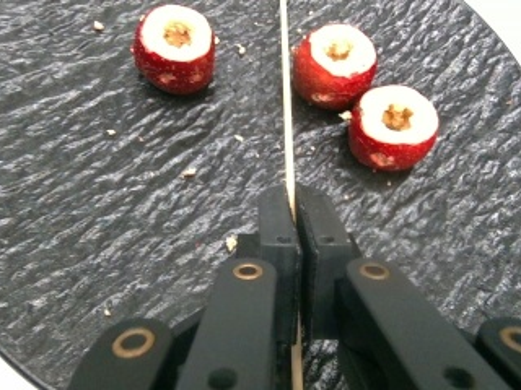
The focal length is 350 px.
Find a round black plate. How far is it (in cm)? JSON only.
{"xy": [80, 234], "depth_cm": 10.5}
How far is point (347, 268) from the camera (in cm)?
7.1
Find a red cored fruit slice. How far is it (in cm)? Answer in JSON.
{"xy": [173, 49], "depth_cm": 12.1}
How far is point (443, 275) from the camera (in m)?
0.107
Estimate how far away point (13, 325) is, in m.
0.087
